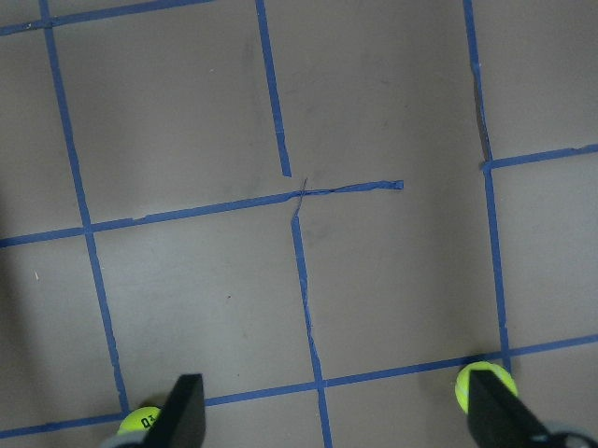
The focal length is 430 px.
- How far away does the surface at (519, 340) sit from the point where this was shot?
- approximately 54.9 centimetres
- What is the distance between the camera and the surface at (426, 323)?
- approximately 54.3 centimetres
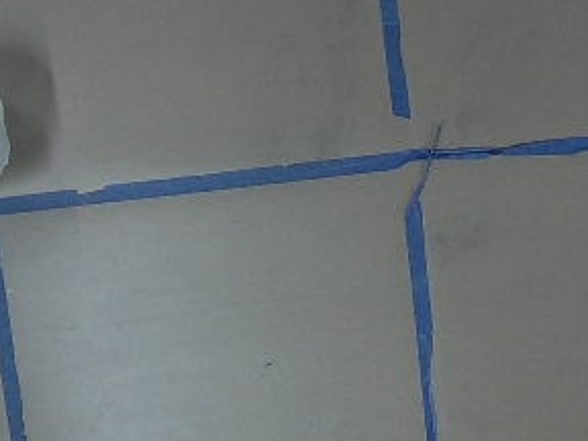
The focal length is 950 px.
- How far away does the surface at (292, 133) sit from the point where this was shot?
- approximately 54.5 centimetres
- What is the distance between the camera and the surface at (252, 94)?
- approximately 54.5 centimetres
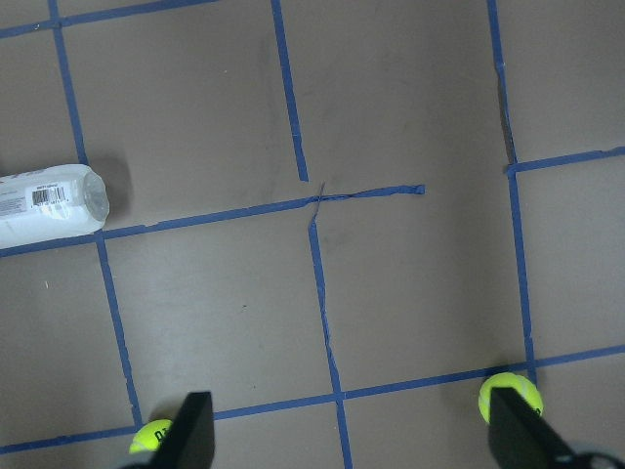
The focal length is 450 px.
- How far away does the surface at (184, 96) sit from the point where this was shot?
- approximately 50.8 centimetres
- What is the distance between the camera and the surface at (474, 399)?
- approximately 55.9 centimetres
